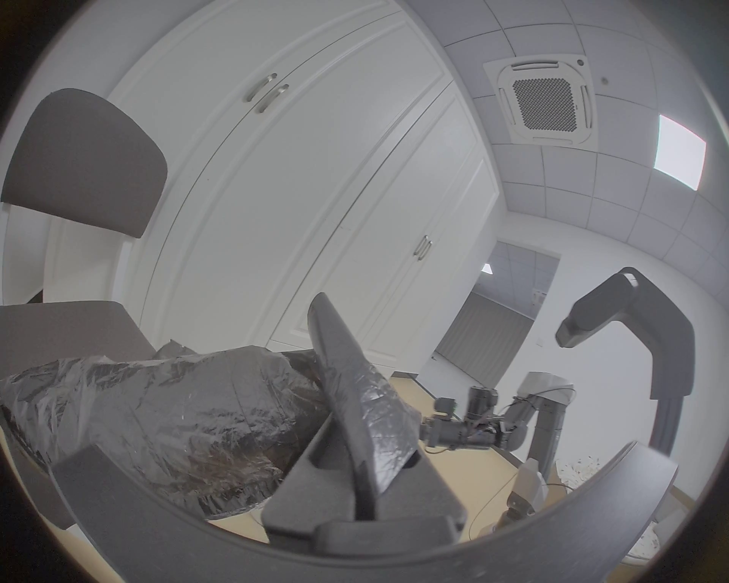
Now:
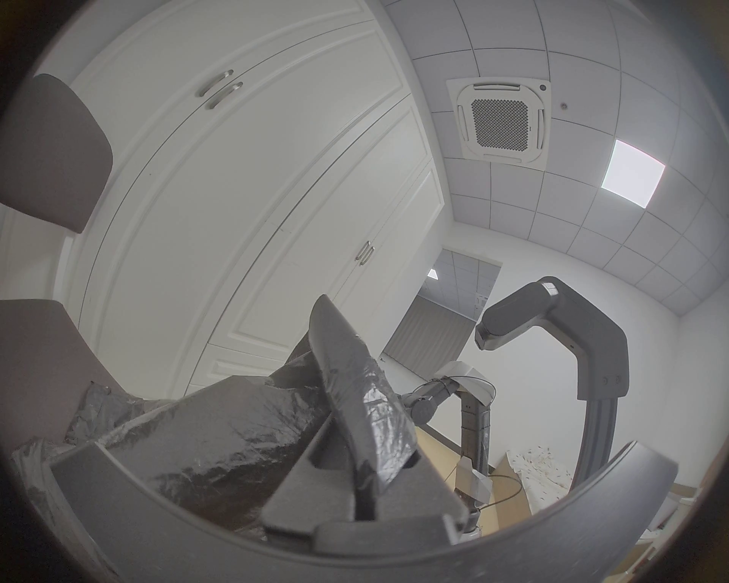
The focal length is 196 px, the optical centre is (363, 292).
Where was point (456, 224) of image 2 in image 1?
[511, 214]
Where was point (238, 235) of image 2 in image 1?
[299, 234]
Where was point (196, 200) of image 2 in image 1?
[256, 202]
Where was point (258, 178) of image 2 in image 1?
[315, 178]
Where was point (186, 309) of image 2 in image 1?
[250, 307]
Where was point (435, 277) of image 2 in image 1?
[490, 272]
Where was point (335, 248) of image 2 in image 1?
[394, 243]
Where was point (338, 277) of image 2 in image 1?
[397, 273]
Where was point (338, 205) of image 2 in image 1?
[395, 200]
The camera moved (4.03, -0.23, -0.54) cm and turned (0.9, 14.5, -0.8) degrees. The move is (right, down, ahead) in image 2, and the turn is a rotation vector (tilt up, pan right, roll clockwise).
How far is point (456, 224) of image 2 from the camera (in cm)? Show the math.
In image 1: (511, 214)
Lens distortion: too large to triangulate
Depth ≈ 289.8 cm
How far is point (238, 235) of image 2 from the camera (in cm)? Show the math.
In image 1: (299, 234)
Lens distortion: too large to triangulate
Depth ≈ 48.9 cm
